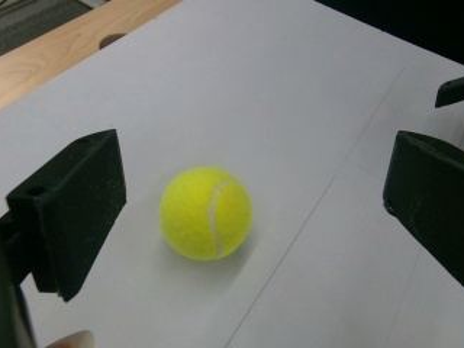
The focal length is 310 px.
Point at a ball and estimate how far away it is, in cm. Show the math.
Location: (206, 212)
Edge pixels: (205, 167), (205, 260)
Apparent size = 260 - 167 = 93 px
Actual size ≈ 6.2 cm
Depth = focal length · actual size / apparent size = 310 · 6.2 / 93 = 20.7 cm
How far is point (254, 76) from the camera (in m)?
0.37
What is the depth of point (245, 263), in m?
0.24
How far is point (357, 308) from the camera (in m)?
0.23
